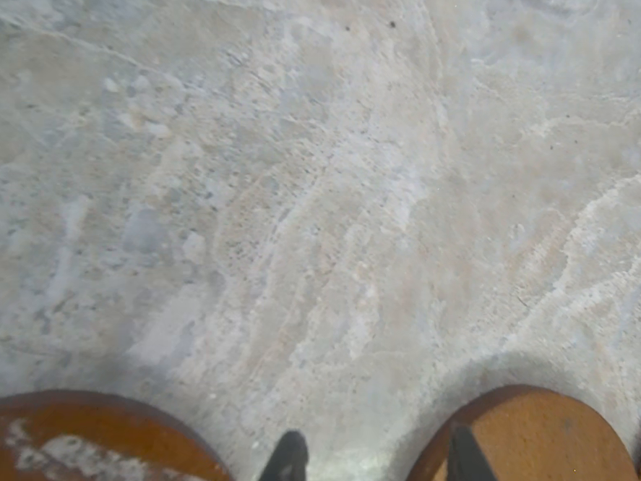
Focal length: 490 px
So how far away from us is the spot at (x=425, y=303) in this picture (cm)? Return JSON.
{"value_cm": 17}
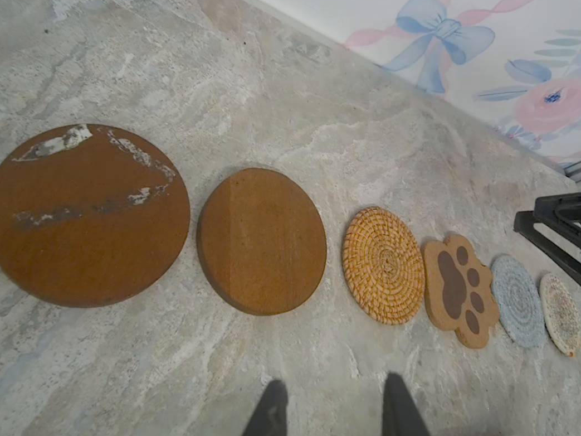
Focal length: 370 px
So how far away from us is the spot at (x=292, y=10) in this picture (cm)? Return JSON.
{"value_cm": 43}
